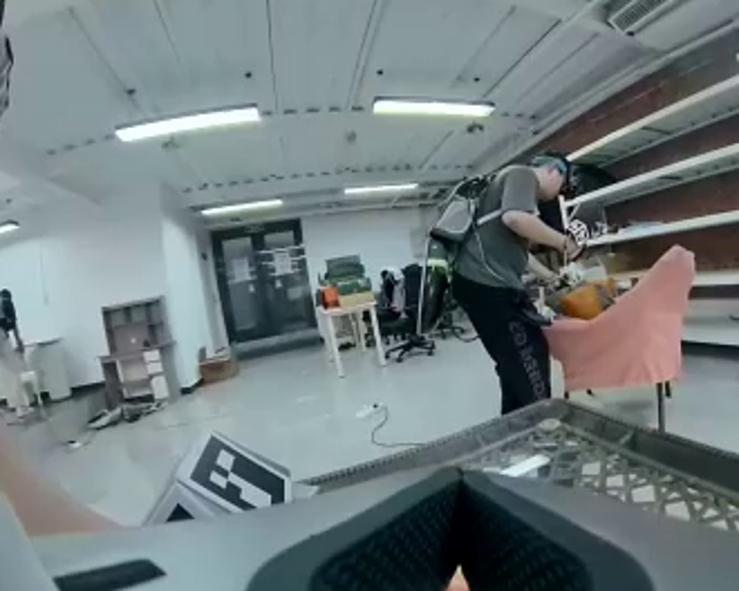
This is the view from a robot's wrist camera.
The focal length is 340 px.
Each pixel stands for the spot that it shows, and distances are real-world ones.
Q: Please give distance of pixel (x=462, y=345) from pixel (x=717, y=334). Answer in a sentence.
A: A string stretched from pixel (x=462, y=345) to pixel (x=717, y=334) would measure 258 centimeters.
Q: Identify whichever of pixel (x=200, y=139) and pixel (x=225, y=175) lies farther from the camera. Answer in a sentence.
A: Measured from the camera, the farther of pixel (x=200, y=139) and pixel (x=225, y=175) is pixel (x=225, y=175).
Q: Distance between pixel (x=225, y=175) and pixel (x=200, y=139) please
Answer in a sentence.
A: Taking depth into account, pixel (x=225, y=175) and pixel (x=200, y=139) are 100 centimeters apart.
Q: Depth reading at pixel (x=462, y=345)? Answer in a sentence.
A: Pixel (x=462, y=345) sits 371 centimeters from the camera.
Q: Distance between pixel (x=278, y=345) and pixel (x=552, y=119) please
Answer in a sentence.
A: The segment joining pixel (x=278, y=345) and pixel (x=552, y=119) has a length of 468 centimeters.
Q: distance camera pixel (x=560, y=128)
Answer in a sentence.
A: Looking through the camera, pixel (x=560, y=128) is about 298 centimeters away.
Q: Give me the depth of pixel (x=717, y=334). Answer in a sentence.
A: The z-distance from the camera to pixel (x=717, y=334) is 141 centimeters.
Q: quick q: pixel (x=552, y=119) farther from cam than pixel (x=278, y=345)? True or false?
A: false
